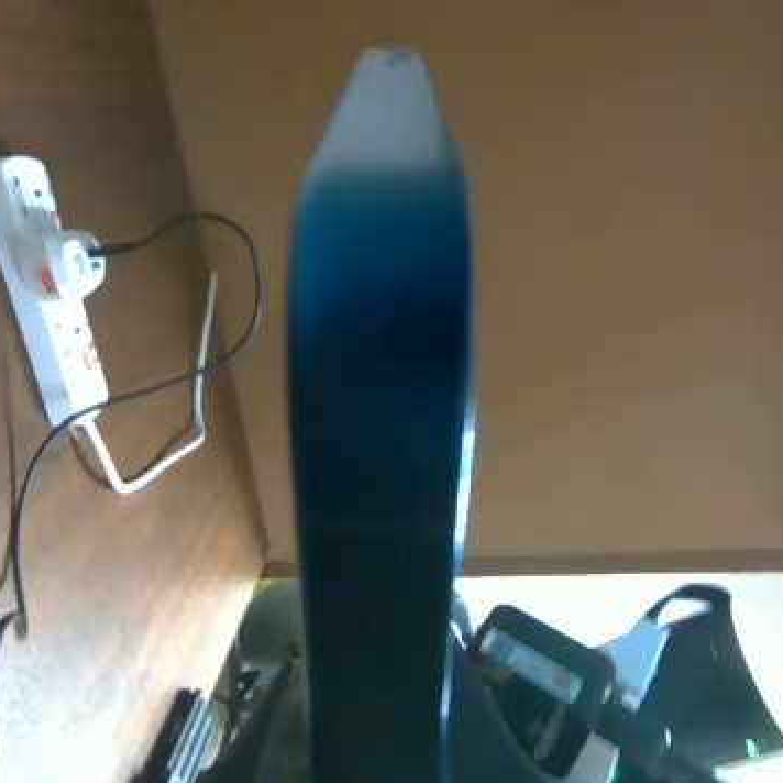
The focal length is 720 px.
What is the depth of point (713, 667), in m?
0.278
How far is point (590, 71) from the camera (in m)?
0.792
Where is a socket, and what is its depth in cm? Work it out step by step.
Location: (9, 179)
Edges: (5, 158), (80, 409)
Size in the image = √((80 − 5)² + (409 − 158)²) = 262 px
Physical size ≈ 19.6 cm
Depth = focal length × physical size ÷ size in the image = 720 × 19.6 ÷ 262 = 53.9 cm
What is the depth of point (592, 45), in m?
0.783
